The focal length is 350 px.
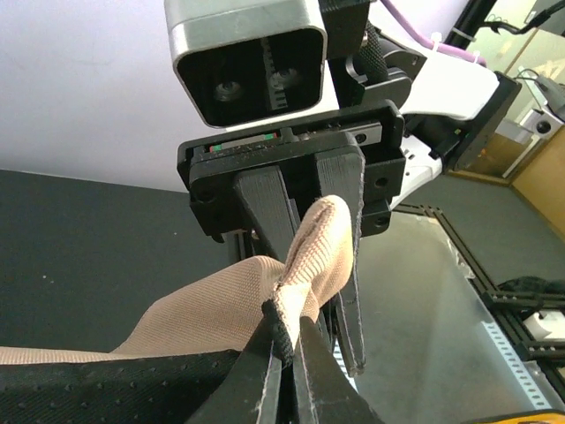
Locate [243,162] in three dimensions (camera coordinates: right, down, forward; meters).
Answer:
(-0.016, -0.021, 0.137)

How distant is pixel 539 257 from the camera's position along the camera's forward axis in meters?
2.459

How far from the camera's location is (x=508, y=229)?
8.655ft

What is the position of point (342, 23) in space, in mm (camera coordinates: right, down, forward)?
(17, -56, 101)

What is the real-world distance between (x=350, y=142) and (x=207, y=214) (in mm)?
70

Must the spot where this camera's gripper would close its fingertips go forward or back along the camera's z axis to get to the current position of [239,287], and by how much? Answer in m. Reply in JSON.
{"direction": "forward", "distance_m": 0.021}

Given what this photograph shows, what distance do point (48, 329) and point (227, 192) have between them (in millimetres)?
418

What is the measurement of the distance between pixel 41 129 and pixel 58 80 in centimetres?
10.2

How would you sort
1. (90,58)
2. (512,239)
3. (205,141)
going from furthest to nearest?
(512,239) > (90,58) > (205,141)

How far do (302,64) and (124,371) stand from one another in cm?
9.8

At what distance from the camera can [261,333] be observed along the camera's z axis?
0.258 feet

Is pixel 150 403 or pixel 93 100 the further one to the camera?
pixel 93 100

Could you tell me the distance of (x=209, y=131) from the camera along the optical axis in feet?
2.165

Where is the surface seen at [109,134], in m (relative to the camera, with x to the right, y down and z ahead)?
(-0.316, -0.146, 0.628)

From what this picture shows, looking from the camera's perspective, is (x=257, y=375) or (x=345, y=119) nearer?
(x=257, y=375)

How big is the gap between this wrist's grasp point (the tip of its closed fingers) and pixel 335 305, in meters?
0.027

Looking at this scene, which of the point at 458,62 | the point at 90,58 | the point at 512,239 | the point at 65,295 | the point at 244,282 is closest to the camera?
the point at 244,282

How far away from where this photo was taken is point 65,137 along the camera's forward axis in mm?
615

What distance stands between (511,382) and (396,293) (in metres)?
0.240

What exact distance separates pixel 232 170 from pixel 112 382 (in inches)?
3.14

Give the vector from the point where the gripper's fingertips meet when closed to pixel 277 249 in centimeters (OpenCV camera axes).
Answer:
(-0.3, -2.1, 2.8)

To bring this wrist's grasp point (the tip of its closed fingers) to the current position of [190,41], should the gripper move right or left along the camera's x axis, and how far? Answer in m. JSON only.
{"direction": "left", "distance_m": 0.024}

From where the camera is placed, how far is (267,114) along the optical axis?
0.121 metres

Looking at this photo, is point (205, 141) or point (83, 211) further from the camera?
point (83, 211)

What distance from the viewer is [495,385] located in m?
0.587

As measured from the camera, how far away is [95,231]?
55.6cm

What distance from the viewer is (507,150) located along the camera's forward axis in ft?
10.628
